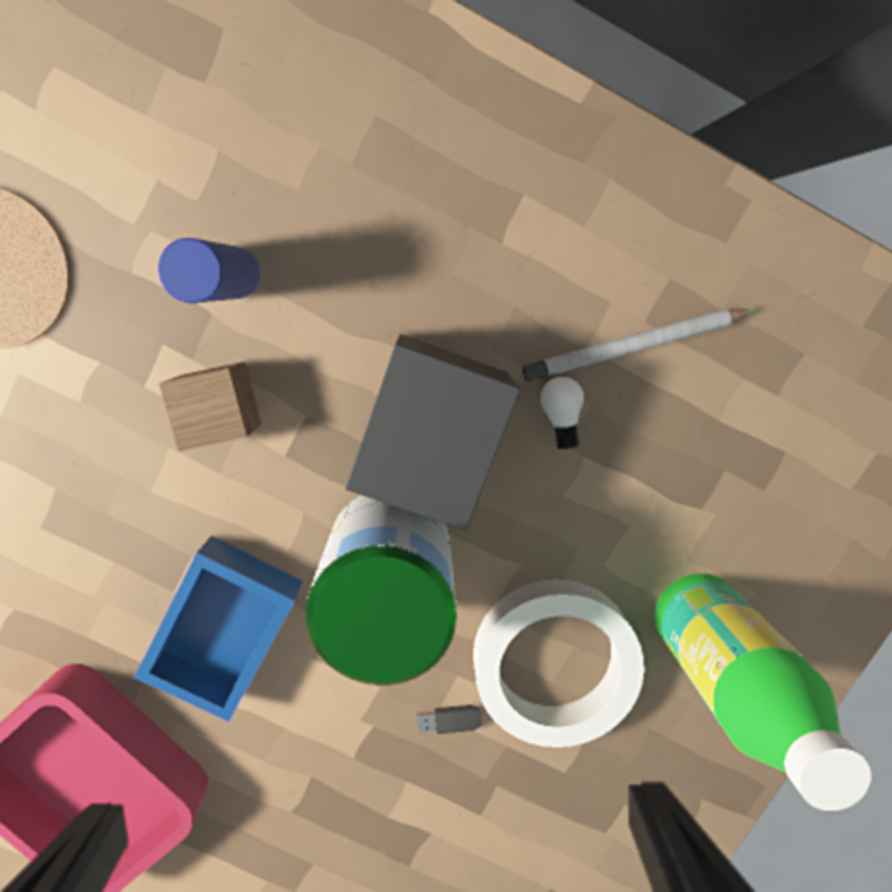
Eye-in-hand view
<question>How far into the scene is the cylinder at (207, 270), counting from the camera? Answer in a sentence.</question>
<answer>The cylinder at (207, 270) sits about 13.7 inches away.</answer>
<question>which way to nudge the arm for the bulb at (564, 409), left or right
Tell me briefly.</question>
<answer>Right, as far as I can tell.</answer>
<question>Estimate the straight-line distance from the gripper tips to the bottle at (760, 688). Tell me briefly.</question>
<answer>About 12.5 inches.</answer>
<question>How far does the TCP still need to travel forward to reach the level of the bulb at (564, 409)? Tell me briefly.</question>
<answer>Looks like 13.3 inches.</answer>
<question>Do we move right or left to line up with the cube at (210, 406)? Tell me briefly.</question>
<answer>Easy: left.</answer>
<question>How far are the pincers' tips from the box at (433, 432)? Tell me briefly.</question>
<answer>Close to 11.5 inches.</answer>
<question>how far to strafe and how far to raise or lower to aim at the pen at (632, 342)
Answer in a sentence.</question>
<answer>Translate 4.9 inches right and 1.1 inches up.</answer>
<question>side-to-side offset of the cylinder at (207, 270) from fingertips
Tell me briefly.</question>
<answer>3.9 inches left to line up with the cylinder at (207, 270).</answer>
